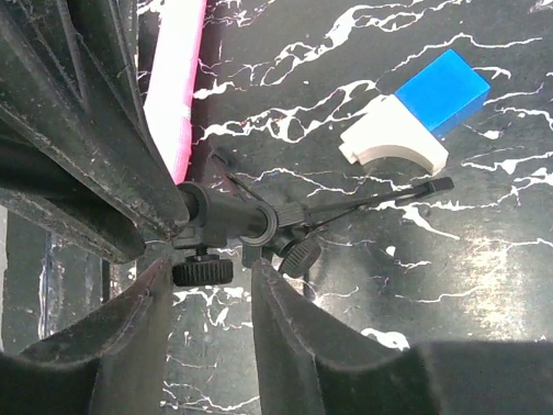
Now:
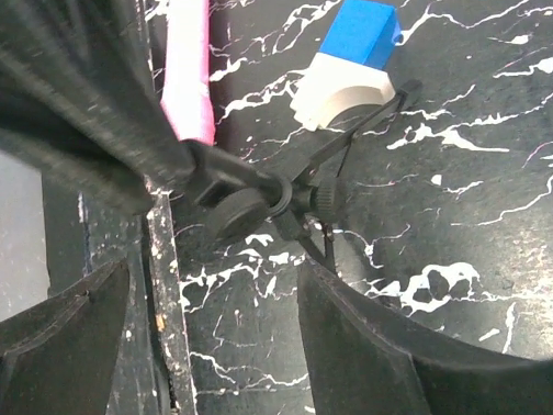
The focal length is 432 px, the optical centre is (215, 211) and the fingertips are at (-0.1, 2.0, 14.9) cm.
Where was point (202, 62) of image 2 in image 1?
[188, 80]
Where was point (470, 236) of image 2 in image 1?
[409, 310]
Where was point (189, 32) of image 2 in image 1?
[181, 45]
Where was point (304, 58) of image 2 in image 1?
[289, 99]
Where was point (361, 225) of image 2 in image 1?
[315, 277]
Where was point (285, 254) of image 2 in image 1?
[240, 288]
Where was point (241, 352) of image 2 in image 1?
[185, 372]
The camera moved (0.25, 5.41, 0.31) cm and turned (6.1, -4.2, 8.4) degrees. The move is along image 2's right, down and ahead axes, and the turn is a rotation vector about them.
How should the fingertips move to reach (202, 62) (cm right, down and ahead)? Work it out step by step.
In image 1: (188, 80)
Lens distortion: small
With the camera's turn undone = (188, 80) rotated by (-6.1, 4.2, -8.4) degrees = (205, 132)
Disparity in y = 132 - 62 = 70 px
Pixels from centre = 132 - 211 = -79 px
Depth = (focal length * move down - pixels from centre * move ahead) / disparity = (432 * 5.41 - (-79) * 0.31) / 70 = (2337.12 - (-24.49)) / 70 = 2361.61 / 70 = 33.7 cm
Right of the camera = (x - centre x) * depth / focal length = (202 - 215) * 33.7 / 432 = -1.0 cm
Down from the camera = (y - centre y) * depth / focal length = (62 - 211) * 33.7 / 432 = -11.6 cm
From the fingertips = (right, down, depth) - fingertips = (-1.0, -11.6, 33.7) - (-0.1, 2.0, 14.9) = (-0.9, -13.6, 18.8) cm
If I closed now, would that point be between the fingertips? no
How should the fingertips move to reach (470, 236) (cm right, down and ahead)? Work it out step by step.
In image 1: (409, 310)
Lens distortion: small
With the camera's turn undone = (409, 310) rotated by (-6.1, 4.2, -8.4) degrees = (471, 330)
Disparity in y = 330 - 236 = 94 px
Pixels from centre = 330 - 211 = 119 px
Depth = (focal length * move down - pixels from centre * move ahead) / disparity = (432 * 5.41 - 119 * 0.31) / 94 = (2337.12 - 36.89) / 94 = 2300.23 / 94 = 24.5 cm
Right of the camera = (x - centre x) * depth / focal length = (470 - 215) * 24.5 / 432 = 14.5 cm
Down from the camera = (y - centre y) * depth / focal length = (236 - 211) * 24.5 / 432 = 1.4 cm
From the fingertips = (right, down, depth) - fingertips = (14.5, 1.4, 24.5) - (-0.1, 2.0, 14.9) = (14.6, -0.6, 9.6) cm
If I closed now, would that point be between the fingertips? no
